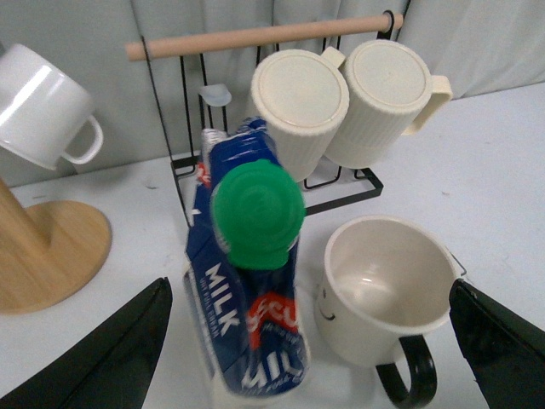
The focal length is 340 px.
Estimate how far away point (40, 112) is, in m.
0.238
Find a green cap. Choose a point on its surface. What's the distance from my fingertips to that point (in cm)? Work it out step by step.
Where the fingertips would meet: pixel (302, 281), depth ≈ 10.2 cm
Green cap: pixel (258, 204), depth ≈ 10.4 cm
Forward = object depth - fingertip depth = 10.4 - 10.2 = 0.2 cm
Right of the fingertips ≈ -1.3 cm
Down from the fingertips ≈ -2.3 cm
Distance = √(forward² + right² + down²) = √(0.2² + (-1.3)² + (-2.3)²) = 2.6 cm
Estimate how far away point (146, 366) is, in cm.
8.5
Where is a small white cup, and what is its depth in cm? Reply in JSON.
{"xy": [300, 89], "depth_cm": 25.1}
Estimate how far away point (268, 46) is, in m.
0.332
